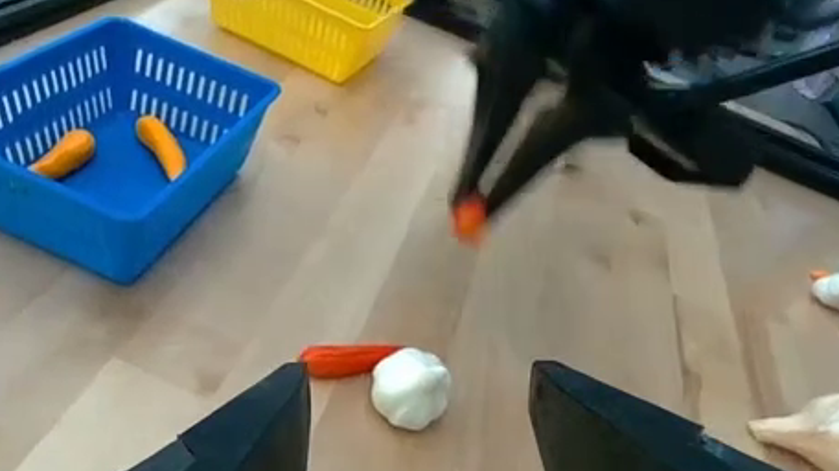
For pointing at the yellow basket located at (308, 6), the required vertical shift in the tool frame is up.
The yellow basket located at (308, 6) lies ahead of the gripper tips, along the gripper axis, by 0.401 metres.
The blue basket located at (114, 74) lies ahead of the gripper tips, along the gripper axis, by 0.287 metres.
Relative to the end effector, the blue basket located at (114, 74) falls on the left.
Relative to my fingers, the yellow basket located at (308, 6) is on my left.
